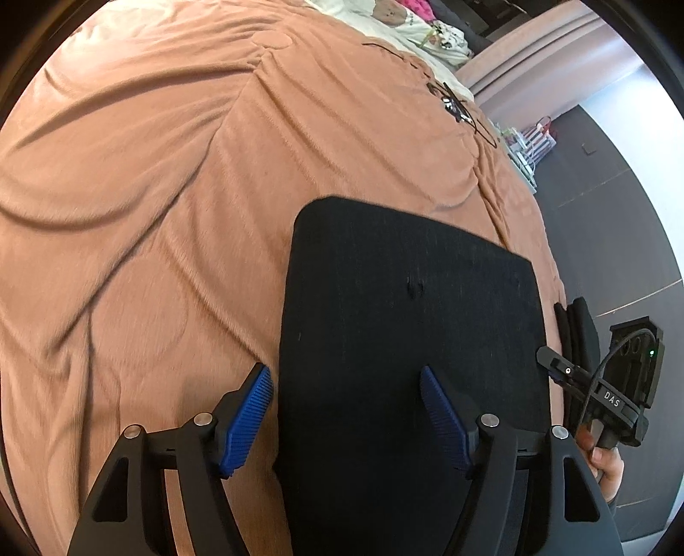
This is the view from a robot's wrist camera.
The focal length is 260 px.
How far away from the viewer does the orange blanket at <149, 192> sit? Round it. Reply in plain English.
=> 0.10 m from the camera.
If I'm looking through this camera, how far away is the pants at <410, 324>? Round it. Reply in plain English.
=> Close to 0.12 m.
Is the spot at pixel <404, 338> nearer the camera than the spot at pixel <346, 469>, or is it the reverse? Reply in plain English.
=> The spot at pixel <346, 469> is in front.
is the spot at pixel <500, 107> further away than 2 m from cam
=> No.
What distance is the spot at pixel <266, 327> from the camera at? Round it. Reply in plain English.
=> 0.12 m from the camera.
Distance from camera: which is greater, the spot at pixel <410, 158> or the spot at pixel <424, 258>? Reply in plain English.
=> The more distant is the spot at pixel <410, 158>.
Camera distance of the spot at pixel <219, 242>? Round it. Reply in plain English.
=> It's about 0.12 m away.
